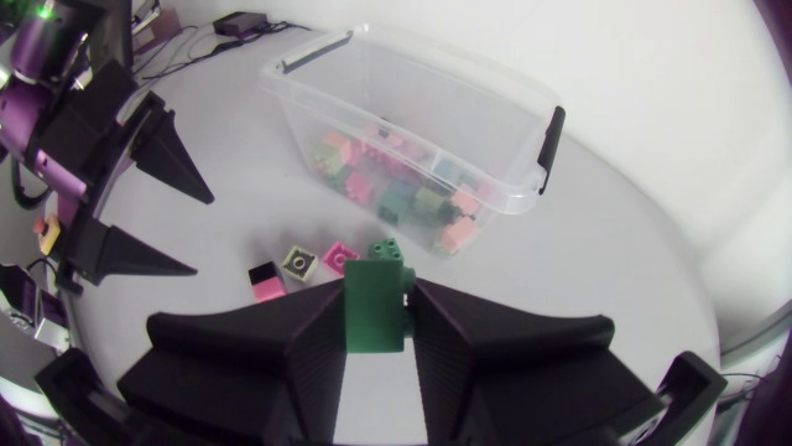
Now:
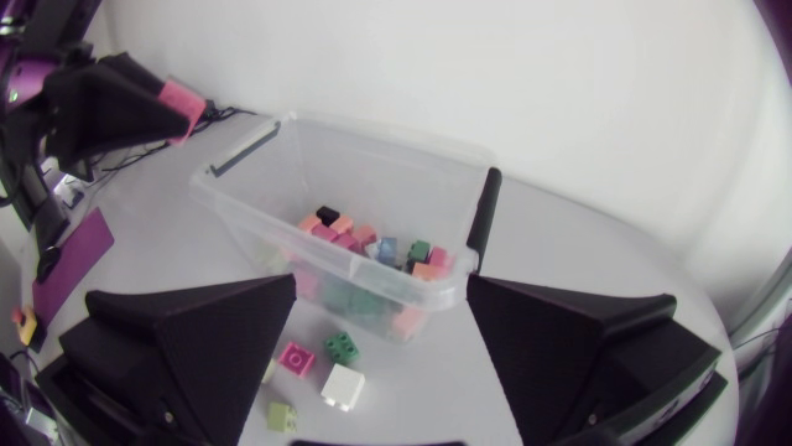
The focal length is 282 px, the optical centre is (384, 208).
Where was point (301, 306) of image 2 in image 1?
[351, 210]
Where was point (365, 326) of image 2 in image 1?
[412, 236]
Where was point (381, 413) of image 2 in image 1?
hidden
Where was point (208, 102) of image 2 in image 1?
[261, 15]
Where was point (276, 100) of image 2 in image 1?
[335, 18]
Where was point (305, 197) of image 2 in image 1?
[364, 108]
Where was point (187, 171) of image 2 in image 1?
[237, 78]
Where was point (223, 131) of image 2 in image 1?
[278, 42]
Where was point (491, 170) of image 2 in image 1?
[558, 108]
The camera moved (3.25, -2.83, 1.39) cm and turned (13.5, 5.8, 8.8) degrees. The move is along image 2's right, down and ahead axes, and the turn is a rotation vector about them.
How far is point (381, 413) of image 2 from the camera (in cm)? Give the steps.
In image 1: hidden, so can't triangulate
Depth: about 23.9 cm
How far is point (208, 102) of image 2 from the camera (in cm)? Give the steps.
In image 1: (261, 15)
Lens distortion: too large to triangulate
Depth: about 79.5 cm
